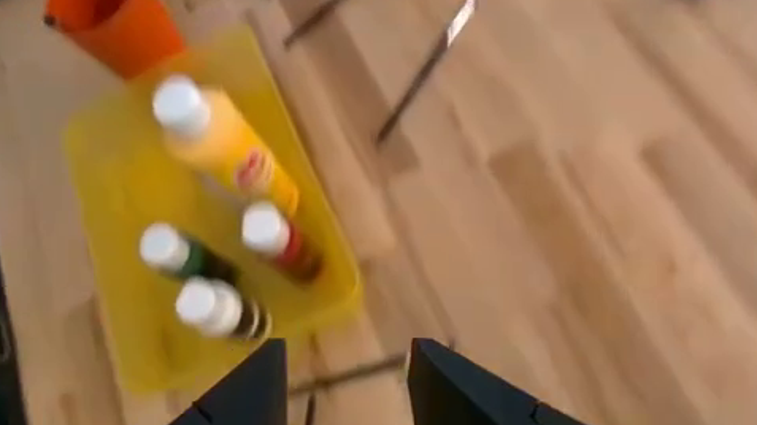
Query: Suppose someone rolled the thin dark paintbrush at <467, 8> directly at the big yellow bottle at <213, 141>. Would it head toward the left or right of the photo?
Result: Left.
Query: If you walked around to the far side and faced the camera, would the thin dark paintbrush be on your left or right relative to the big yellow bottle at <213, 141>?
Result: Left.
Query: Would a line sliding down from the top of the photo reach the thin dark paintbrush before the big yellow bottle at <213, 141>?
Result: Yes.
